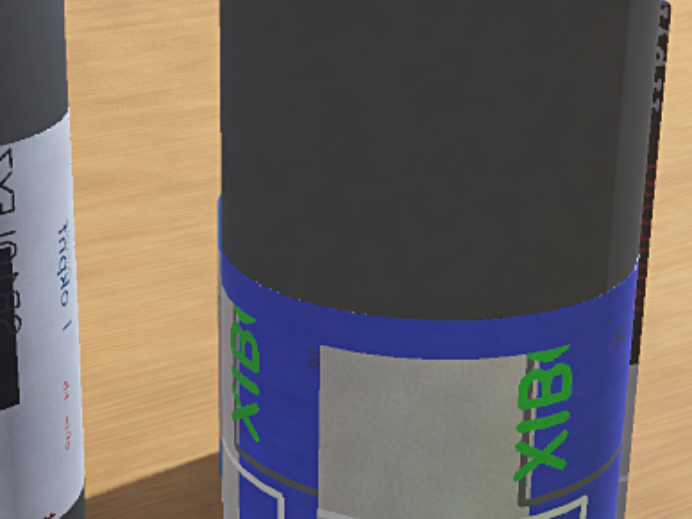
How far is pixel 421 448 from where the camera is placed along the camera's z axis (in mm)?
314

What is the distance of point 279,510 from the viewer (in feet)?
1.090

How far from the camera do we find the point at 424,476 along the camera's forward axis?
0.316 metres

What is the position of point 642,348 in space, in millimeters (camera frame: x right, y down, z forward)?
(123, 37, 680)

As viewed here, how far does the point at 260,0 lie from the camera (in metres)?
0.299

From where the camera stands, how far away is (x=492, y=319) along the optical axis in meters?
0.306

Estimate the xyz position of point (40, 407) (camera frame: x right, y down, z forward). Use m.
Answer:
(-0.084, 0.041, 0.439)

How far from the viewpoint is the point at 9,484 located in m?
0.437

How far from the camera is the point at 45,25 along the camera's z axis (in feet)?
1.348

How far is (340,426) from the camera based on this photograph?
12.46 inches

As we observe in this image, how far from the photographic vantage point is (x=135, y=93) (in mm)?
1049
